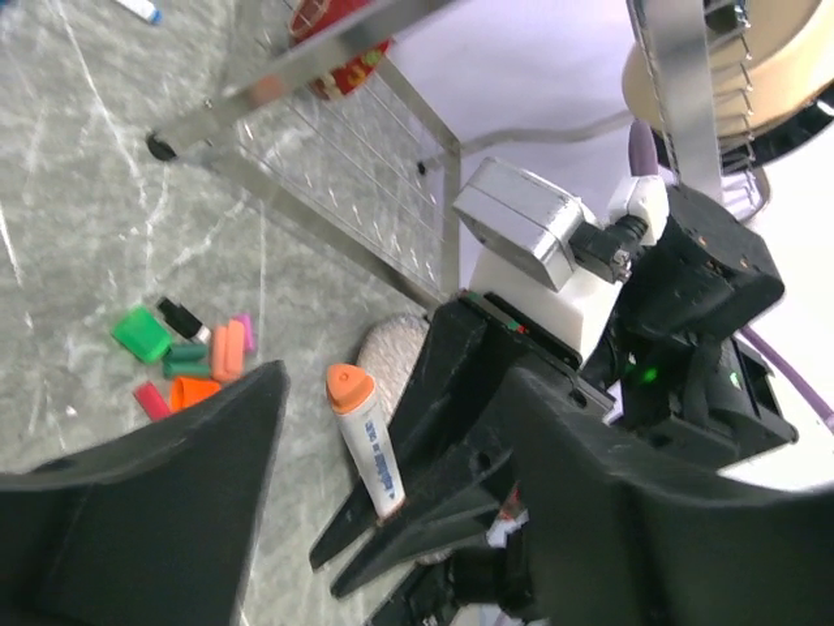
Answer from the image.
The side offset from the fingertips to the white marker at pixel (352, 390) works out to 1 cm to the left.
